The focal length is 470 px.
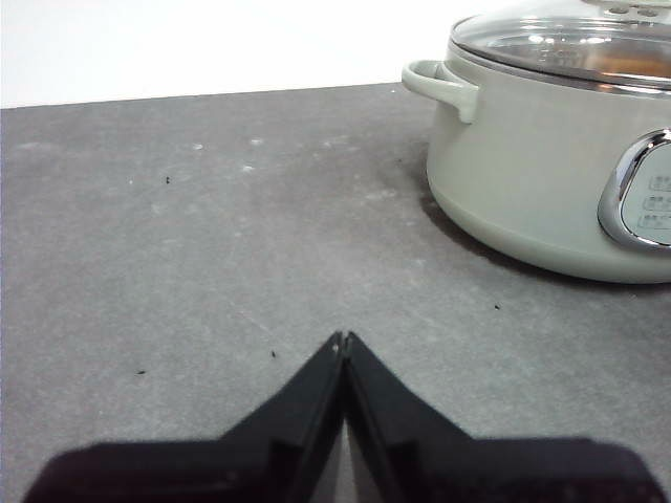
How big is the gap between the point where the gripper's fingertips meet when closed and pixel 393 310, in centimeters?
17.6

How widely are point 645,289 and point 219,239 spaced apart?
12.12 inches

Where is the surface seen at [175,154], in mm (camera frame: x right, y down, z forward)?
(-179, -104, 509)

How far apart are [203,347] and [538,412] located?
0.607 feet

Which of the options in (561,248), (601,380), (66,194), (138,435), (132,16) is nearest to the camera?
(138,435)

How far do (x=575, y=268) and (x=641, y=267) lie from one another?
3.6 cm

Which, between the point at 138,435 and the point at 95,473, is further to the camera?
the point at 138,435

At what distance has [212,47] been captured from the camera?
2.203ft

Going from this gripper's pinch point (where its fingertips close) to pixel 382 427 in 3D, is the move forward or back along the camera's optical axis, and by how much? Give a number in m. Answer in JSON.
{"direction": "back", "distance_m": 0.051}

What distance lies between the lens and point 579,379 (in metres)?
0.26

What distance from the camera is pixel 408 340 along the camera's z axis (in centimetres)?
28.4

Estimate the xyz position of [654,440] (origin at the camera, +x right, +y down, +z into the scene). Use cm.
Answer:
(15.0, 9.1, 22.9)

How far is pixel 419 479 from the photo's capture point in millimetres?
52

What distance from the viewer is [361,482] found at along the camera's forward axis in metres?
0.10

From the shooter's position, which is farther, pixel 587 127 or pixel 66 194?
pixel 66 194

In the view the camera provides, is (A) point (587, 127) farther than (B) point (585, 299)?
No

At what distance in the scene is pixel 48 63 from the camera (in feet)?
2.08

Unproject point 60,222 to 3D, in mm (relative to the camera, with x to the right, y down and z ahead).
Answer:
(-232, -24, 393)

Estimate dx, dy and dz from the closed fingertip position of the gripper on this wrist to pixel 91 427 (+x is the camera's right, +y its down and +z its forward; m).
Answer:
(-0.123, 0.059, 0.102)

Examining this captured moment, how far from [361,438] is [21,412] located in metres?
0.23

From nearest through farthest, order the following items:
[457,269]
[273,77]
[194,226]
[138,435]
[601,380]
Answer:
1. [138,435]
2. [601,380]
3. [457,269]
4. [194,226]
5. [273,77]

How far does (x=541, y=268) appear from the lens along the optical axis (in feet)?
1.13

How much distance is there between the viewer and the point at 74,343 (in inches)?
11.05

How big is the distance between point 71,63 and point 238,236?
17.86 inches

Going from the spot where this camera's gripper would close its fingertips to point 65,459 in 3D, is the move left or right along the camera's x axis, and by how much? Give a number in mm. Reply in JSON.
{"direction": "left", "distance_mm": 32}

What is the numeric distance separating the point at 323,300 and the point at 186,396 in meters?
0.10

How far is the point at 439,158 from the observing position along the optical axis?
1.187 ft
